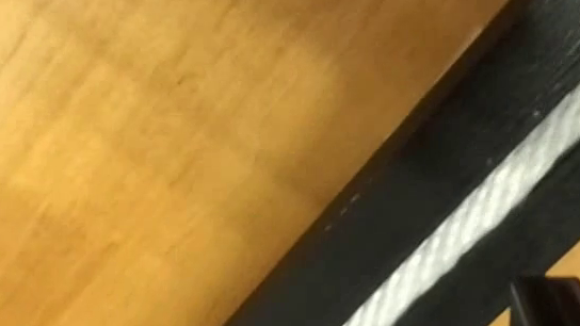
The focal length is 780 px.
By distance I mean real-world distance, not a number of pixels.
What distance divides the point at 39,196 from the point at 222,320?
0.275ft

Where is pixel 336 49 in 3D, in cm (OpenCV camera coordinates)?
(1.6, -3.8, 27.2)

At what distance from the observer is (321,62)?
0.27 meters

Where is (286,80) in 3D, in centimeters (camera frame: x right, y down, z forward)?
(-0.1, -2.8, 27.8)

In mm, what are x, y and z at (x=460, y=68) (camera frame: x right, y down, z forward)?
(48, -27, 219)

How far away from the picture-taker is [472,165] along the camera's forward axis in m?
0.23

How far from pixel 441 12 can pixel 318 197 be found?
8.3 cm

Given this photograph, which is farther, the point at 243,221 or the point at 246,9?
the point at 243,221

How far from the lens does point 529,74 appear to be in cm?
21.2

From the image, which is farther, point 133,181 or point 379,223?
point 133,181

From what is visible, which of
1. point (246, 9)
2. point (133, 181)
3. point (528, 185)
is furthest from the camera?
point (133, 181)

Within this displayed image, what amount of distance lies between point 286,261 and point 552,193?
87mm

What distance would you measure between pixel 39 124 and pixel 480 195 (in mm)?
154

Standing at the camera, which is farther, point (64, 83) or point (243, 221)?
point (243, 221)

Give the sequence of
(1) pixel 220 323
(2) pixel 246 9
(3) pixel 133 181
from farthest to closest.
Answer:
1. (1) pixel 220 323
2. (3) pixel 133 181
3. (2) pixel 246 9

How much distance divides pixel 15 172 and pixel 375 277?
13.7 cm

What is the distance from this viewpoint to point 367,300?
247mm

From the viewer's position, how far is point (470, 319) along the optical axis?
25.0 cm

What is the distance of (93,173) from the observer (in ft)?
0.97

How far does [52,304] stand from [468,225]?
176 millimetres

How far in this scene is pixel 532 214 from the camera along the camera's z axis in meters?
0.23

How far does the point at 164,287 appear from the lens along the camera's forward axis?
0.32 m

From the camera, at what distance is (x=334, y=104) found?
0.922 feet
